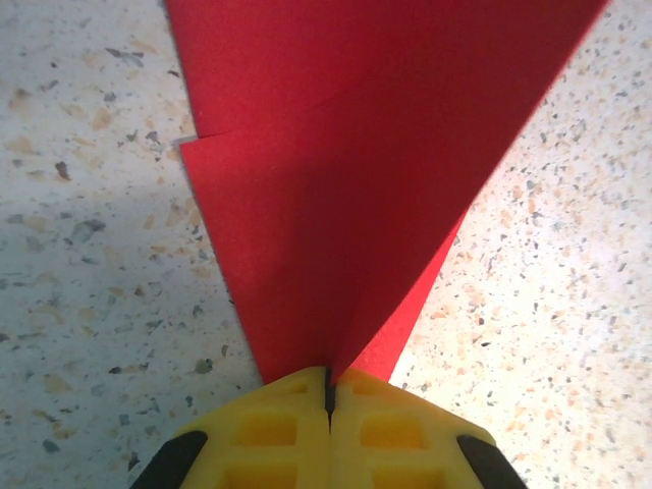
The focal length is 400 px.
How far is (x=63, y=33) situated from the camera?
75 millimetres

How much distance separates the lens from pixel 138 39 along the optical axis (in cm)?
8.0

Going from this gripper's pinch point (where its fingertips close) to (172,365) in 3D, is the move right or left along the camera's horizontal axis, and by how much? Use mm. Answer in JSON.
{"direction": "left", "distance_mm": 34}

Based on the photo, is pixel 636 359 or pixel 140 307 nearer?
pixel 140 307

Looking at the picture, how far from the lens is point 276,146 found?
0.308 ft

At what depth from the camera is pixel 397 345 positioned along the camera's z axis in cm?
10.4

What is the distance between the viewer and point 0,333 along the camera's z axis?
0.238ft

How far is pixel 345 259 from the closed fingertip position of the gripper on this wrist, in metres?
0.03

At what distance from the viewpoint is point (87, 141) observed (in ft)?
0.25

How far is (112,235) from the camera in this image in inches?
3.11

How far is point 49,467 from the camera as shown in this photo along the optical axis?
7.6 centimetres

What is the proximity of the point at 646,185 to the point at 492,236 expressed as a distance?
0.247 ft

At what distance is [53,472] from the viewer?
0.249 ft

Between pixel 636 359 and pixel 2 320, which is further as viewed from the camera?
pixel 636 359

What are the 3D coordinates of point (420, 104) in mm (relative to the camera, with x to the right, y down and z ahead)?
(23, -34, 96)

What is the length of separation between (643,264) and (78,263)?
17.6 centimetres

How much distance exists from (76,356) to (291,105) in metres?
0.07

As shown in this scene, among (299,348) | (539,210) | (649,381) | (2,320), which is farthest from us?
(649,381)

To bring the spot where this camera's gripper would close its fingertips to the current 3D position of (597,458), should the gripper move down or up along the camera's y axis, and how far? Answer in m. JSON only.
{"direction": "down", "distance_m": 0.040}

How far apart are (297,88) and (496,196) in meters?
0.07

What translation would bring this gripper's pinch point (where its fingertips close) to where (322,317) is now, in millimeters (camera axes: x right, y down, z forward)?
(-2, -17, 3)

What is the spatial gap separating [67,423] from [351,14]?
0.11m

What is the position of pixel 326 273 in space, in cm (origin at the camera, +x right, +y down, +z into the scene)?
(0.0, 0.7, 9.6)

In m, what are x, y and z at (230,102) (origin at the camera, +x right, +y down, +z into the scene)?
(-0.021, -0.032, 0.088)

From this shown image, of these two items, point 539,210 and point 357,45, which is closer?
point 357,45

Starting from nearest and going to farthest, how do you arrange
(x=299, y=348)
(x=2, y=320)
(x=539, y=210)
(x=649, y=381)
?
1. (x=2, y=320)
2. (x=299, y=348)
3. (x=539, y=210)
4. (x=649, y=381)

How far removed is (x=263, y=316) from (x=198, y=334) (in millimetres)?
15
